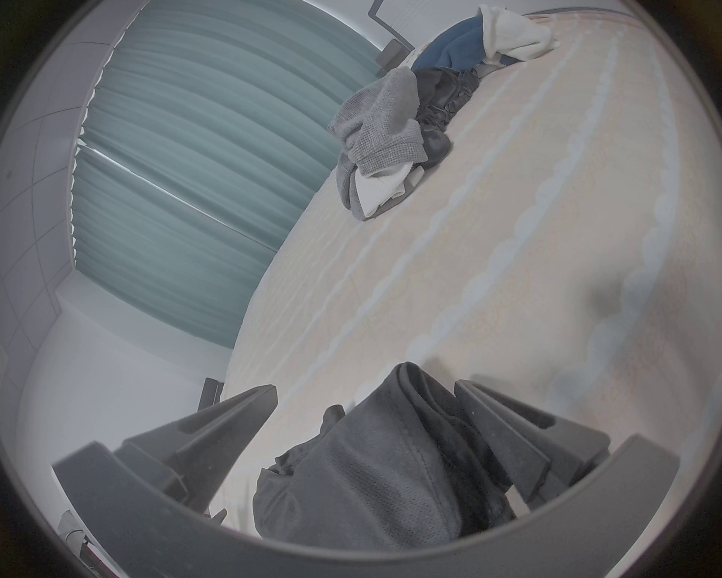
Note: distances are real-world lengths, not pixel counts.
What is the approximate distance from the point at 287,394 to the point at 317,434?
10.8cm

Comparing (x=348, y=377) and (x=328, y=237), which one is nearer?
(x=348, y=377)

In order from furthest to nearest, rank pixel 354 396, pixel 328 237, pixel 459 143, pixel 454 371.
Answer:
1. pixel 328 237
2. pixel 459 143
3. pixel 354 396
4. pixel 454 371

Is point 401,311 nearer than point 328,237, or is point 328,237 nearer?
point 401,311

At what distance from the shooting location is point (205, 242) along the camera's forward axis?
137.9 centimetres

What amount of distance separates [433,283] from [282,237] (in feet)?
5.250

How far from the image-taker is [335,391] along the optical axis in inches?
6.99

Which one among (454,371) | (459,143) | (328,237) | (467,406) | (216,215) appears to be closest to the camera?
(467,406)

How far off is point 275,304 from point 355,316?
1.449 feet

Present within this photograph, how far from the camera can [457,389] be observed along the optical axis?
86 mm

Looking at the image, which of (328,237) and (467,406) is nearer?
(467,406)

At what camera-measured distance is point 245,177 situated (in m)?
1.171

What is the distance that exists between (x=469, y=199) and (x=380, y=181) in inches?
4.67

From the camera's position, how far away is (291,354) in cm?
30.1

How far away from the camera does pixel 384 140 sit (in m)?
0.179

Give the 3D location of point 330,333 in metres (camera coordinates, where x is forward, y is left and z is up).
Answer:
(0.232, 0.036, -0.053)

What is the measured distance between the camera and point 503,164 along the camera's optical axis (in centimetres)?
12.7

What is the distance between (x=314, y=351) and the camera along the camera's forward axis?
0.245 meters

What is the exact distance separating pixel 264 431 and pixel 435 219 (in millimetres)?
398

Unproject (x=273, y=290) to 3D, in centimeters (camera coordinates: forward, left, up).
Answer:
(68.8, 32.1, -0.4)

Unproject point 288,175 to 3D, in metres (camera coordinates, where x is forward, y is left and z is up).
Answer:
(1.241, 0.521, 0.822)

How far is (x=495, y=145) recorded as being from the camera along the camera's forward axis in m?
0.140

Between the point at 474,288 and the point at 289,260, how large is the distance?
670 millimetres
